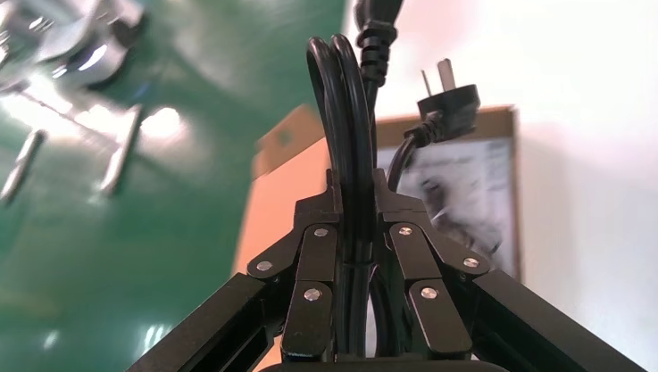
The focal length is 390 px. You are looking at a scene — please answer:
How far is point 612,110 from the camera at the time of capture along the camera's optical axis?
0.35m

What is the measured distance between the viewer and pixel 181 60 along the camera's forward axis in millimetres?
2042

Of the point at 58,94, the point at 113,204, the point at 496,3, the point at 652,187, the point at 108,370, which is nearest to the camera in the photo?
the point at 652,187

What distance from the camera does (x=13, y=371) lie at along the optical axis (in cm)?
161.2

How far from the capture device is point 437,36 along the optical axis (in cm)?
46.5

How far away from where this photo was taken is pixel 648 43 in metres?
0.36

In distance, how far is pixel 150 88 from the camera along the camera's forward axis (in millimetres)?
2041

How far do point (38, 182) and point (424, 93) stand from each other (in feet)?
7.71

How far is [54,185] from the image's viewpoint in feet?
6.65

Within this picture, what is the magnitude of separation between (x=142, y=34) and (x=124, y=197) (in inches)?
42.54

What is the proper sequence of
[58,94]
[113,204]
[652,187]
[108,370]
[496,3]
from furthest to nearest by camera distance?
[58,94] > [113,204] > [108,370] > [496,3] > [652,187]

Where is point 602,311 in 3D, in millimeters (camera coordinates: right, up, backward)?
(215, -99, -304)

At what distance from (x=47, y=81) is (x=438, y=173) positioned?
289.9 cm

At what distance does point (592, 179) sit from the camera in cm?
34.0

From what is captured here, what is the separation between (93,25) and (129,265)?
1383 millimetres

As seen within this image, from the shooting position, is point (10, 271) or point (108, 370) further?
point (10, 271)

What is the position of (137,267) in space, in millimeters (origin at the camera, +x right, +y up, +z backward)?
(-785, -332, -1592)

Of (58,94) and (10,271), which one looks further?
(58,94)

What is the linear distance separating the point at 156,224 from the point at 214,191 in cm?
30.1

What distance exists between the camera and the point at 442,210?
1.255ft

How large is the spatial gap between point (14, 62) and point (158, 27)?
141.4cm

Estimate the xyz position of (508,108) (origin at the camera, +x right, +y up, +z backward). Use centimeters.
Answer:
(16.0, 6.9, -34.3)

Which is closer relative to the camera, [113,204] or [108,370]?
[108,370]
